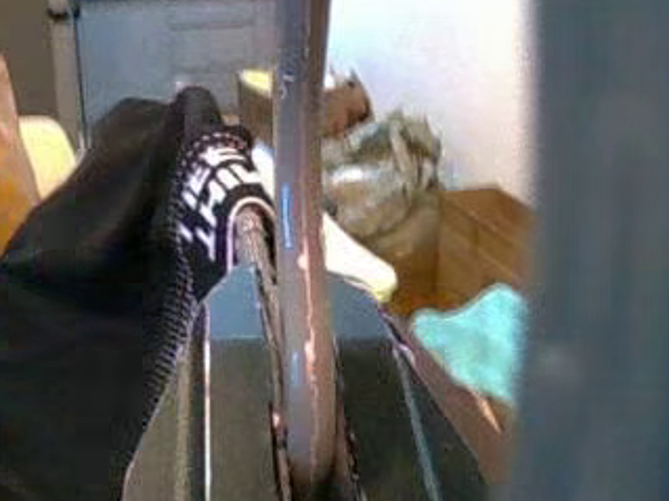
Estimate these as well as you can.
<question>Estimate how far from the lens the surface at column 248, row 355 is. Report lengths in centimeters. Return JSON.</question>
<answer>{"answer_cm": 7.9}</answer>
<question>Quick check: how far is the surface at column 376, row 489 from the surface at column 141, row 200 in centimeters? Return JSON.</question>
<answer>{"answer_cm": 14.6}</answer>
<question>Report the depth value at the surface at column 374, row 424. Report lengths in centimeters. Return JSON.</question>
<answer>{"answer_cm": 7.5}</answer>
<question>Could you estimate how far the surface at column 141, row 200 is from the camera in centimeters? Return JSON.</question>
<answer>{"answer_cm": 20.4}</answer>
